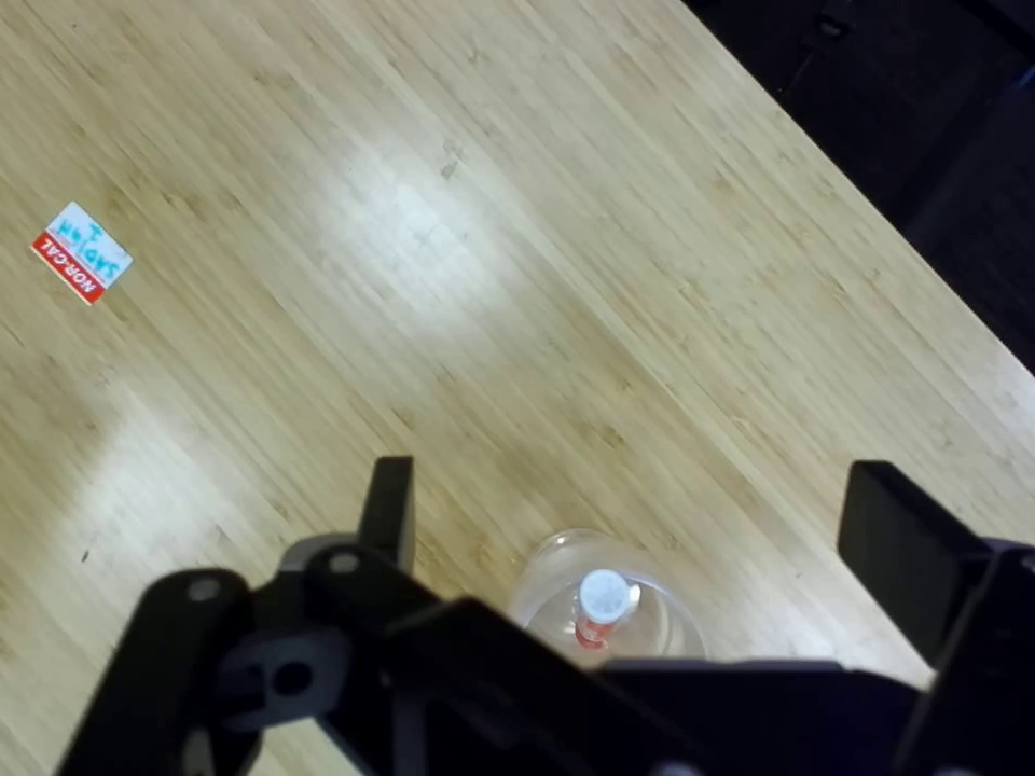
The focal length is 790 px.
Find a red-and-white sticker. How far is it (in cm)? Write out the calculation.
Location: (76, 246)
Edge pixels: (51, 223), (113, 283)
Size in pixels = √((113 - 51)² + (283 - 223)²) = 86 px
Real size ≈ 5.0 cm
Distance = focal length × real size / size in pixels = 790 × 5.0 / 86 = 45.9 cm
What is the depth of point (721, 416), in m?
0.443
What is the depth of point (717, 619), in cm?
44.3
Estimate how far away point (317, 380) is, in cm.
45.3
